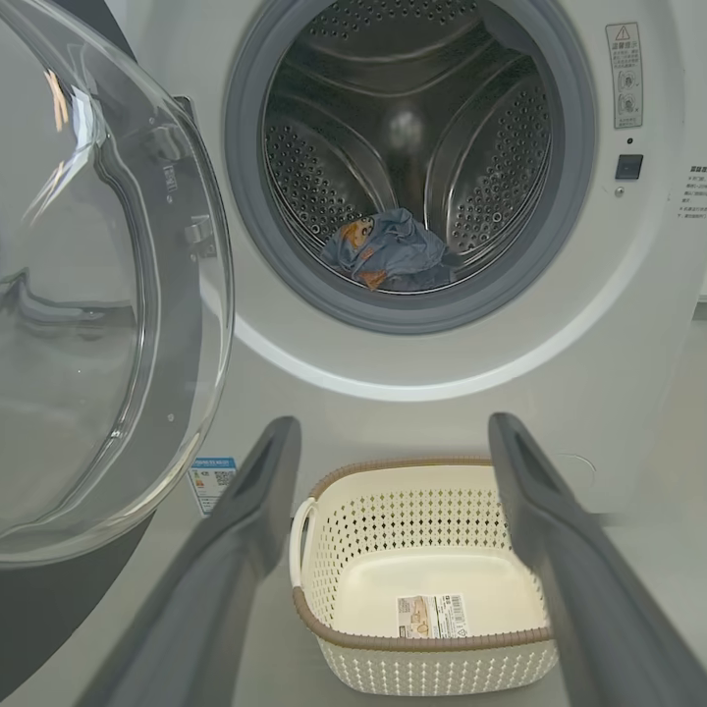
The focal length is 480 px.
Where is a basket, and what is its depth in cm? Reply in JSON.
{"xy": [409, 572], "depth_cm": 57.9}
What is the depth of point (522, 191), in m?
0.45
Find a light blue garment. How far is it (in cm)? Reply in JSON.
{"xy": [383, 251], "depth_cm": 45.4}
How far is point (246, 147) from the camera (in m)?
0.41
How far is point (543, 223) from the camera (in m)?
0.43
